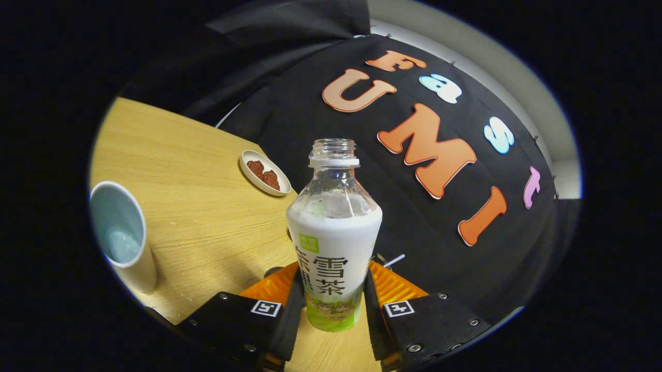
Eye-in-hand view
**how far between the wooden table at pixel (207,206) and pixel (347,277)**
Approximately 11.6 in.

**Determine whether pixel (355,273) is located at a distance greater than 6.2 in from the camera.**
no

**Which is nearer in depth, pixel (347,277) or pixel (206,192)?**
That would be pixel (347,277).

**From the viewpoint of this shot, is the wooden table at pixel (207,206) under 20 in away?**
yes

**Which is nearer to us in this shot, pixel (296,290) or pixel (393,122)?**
Pixel (296,290) sits closer.

